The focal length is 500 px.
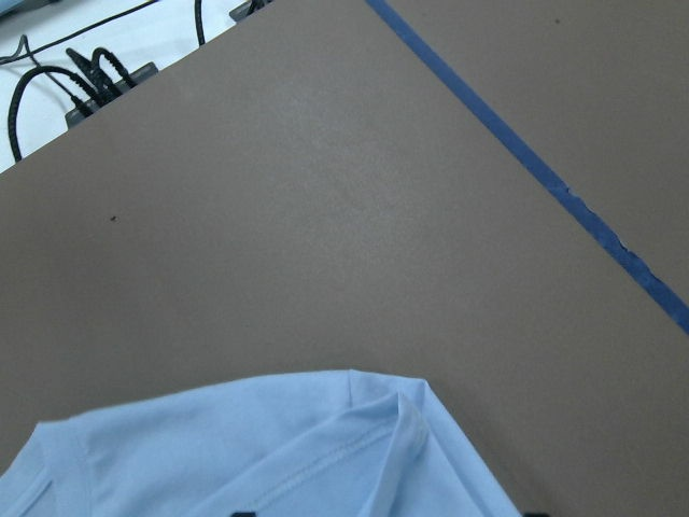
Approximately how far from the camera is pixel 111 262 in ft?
0.95

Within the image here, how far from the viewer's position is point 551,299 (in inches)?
9.82

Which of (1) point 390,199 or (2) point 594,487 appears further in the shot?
(1) point 390,199

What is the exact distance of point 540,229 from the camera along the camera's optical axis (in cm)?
26.2

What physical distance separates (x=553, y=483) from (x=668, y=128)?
19.7 centimetres

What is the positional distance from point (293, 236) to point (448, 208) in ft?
0.29

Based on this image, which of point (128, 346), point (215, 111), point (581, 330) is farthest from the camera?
point (215, 111)

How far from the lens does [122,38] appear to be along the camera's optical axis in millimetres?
466

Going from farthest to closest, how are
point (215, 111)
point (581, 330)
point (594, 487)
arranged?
1. point (215, 111)
2. point (581, 330)
3. point (594, 487)

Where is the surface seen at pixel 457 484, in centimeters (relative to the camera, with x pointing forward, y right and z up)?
(22.4, 5.0, -10.3)

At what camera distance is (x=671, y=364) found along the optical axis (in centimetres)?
23.2

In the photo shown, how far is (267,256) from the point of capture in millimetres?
278

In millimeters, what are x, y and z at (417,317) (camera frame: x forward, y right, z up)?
(256, 37, -31)

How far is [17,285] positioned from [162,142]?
0.12 m

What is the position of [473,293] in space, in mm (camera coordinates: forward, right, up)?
(256, 65, -19)

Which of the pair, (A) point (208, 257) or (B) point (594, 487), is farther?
(A) point (208, 257)

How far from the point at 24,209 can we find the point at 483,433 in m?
0.30

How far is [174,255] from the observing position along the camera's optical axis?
286 millimetres

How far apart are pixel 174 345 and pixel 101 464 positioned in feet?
0.22

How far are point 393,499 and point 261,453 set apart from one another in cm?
6.7

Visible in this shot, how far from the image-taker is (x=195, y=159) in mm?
307

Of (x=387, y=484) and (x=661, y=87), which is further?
(x=661, y=87)

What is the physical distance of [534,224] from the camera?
26.4 centimetres
